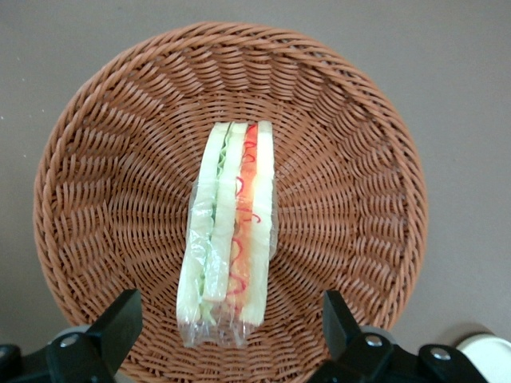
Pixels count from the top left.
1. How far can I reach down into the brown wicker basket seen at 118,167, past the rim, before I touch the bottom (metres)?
0.048
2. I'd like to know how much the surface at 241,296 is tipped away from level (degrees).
30
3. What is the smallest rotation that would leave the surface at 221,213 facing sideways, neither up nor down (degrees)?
59
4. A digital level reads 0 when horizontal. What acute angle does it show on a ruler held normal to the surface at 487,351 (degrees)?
87
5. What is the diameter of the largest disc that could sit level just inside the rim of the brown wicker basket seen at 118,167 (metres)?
0.261
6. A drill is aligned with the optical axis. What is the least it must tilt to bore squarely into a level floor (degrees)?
7
